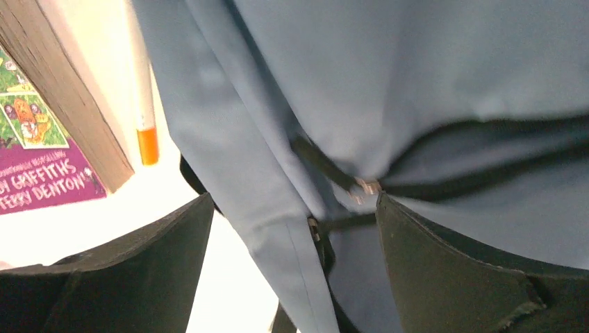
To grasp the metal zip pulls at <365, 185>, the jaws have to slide right.
